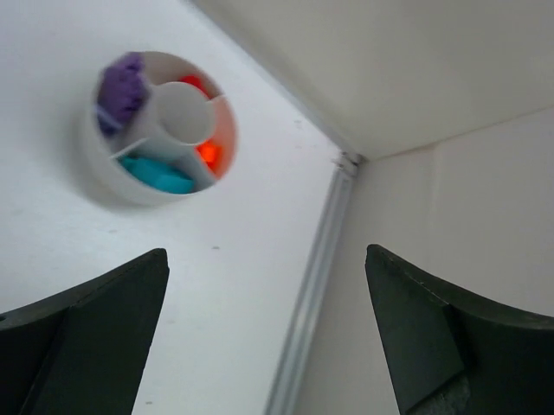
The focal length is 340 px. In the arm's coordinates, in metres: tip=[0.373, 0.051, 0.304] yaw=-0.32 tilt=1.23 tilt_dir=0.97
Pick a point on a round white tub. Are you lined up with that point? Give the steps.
Round white tub: pixel (103, 177)
Going straight down, the gripper lands at: (111, 282)
Error right in the image: about -0.028 m
Error up in the image: about 0.101 m
Image right, in the arm's axes = (cos(yaw), sin(yaw)) = (cos(-0.32), sin(-0.32)) = (0.949, -0.315)
Image up, in the arm's axes = (-sin(yaw), cos(yaw)) = (0.315, 0.949)
Move = error right * image right + error up * image up = -0.028 * (0.949, -0.315) + 0.101 * (0.315, 0.949) = (0.005, 0.105) m
New position = tip + move = (0.373, 0.051) + (0.005, 0.105) = (0.378, 0.156) m
Length of the move = sqrt(0.005^2 + 0.105^2) = 0.105 m
Lined up (within 0.02 m)? 0.105 >= 0.02, so no
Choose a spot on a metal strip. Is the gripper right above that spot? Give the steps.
Metal strip: pixel (316, 269)
Going straight down, the gripper lands at: (111, 282)
Error right in the image: about 0.320 m
Error up in the image: about 0.029 m
Image right, in the arm's axes = (cos(yaw), sin(yaw)) = (cos(-0.32), sin(-0.32)) = (0.949, -0.315)
Image up, in the arm's axes = (-sin(yaw), cos(yaw)) = (0.315, 0.949)
Move = error right * image right + error up * image up = 0.320 * (0.949, -0.315) + 0.029 * (0.315, 0.949) = (0.313, -0.073) m
New position = tip + move = (0.373, 0.051) + (0.313, -0.073) = (0.686, -0.022) m
Length of the move = sqrt(0.313^2 + (-0.073)^2) = 0.321 m
Lined up (within 0.02 m)? 0.321 >= 0.02, so no
